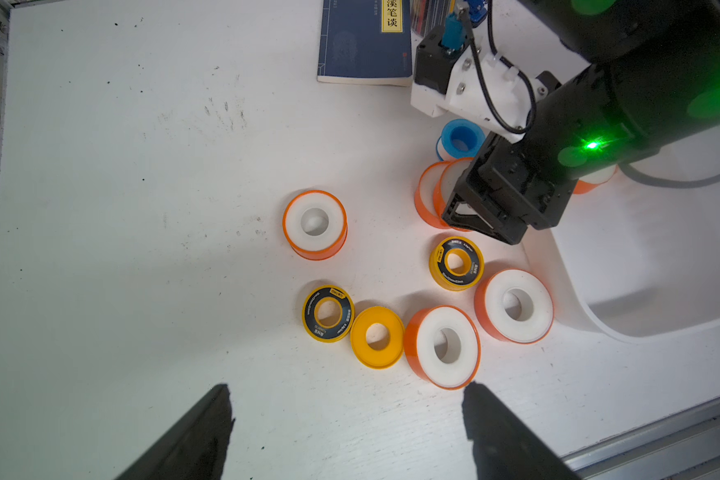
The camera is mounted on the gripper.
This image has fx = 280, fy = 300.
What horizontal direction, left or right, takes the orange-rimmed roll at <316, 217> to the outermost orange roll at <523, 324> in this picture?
right
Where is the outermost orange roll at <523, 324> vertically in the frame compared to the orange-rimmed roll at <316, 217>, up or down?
down
